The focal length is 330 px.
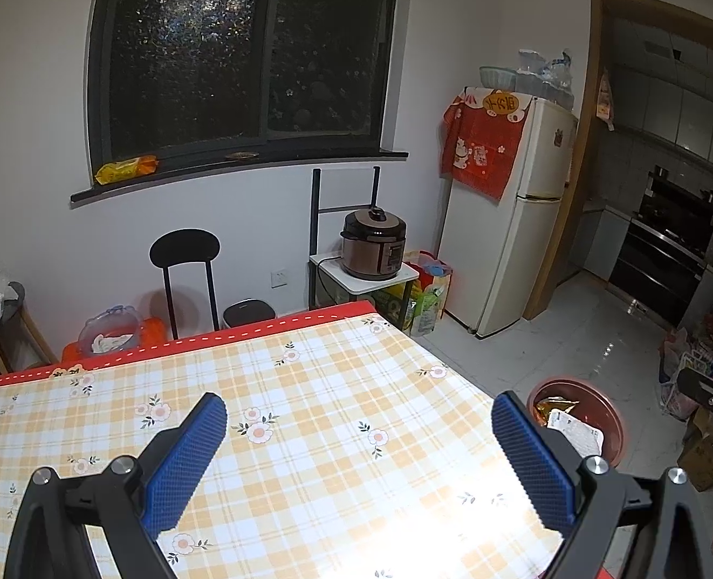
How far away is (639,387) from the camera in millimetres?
1522

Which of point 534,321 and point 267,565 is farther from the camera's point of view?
point 534,321

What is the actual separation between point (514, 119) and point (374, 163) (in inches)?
29.39

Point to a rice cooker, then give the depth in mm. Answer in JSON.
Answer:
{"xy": [374, 245], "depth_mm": 1354}

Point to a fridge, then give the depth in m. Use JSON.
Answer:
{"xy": [522, 218], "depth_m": 1.460}

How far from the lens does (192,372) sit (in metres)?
0.535

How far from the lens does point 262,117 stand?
1.293 metres

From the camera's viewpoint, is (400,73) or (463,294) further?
(463,294)

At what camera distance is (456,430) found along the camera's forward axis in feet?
1.526

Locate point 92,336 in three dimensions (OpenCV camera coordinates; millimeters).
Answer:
(-1090, 177, 1041)

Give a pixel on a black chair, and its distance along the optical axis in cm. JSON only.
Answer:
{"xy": [185, 249], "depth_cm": 99.1}

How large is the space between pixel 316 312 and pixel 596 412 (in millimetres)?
695

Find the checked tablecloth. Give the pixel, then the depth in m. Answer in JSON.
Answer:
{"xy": [306, 417], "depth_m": 0.485}

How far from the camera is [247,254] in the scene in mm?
1456

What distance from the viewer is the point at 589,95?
129.2cm

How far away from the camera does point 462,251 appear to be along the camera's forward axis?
5.990ft

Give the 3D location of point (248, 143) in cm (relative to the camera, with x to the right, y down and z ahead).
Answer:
(-47.5, -64.8, 131.3)

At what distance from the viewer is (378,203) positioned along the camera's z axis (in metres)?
1.743

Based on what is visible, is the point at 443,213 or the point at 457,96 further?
the point at 443,213

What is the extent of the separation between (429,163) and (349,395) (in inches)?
63.52

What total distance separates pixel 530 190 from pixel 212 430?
1.658 m
